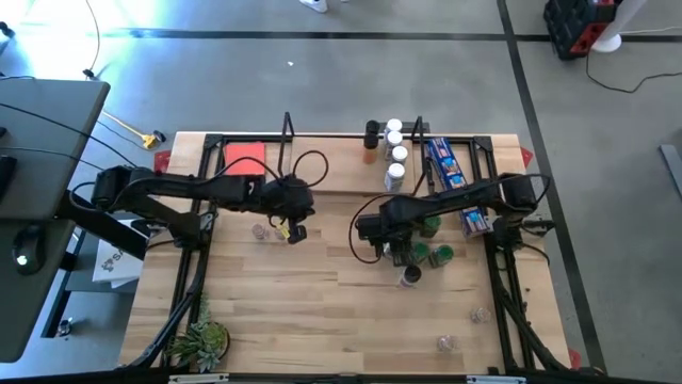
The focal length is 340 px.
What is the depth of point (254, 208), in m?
0.741
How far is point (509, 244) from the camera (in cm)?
90.5
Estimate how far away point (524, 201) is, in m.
0.673
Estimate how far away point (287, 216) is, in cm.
84.5
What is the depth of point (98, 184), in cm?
68.4
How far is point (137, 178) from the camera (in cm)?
66.3
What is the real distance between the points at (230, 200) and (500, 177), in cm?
56.7
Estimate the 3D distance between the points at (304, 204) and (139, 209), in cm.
36.9
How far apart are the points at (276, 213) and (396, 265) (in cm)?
34.0
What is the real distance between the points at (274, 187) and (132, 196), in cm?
28.0
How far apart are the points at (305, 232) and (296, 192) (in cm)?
12.5
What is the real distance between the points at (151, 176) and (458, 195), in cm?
62.1
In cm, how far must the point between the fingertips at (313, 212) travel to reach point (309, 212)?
3.3
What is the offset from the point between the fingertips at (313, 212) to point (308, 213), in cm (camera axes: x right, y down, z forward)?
-1.1, 0.0, -3.9
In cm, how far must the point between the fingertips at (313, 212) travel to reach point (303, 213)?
7.5
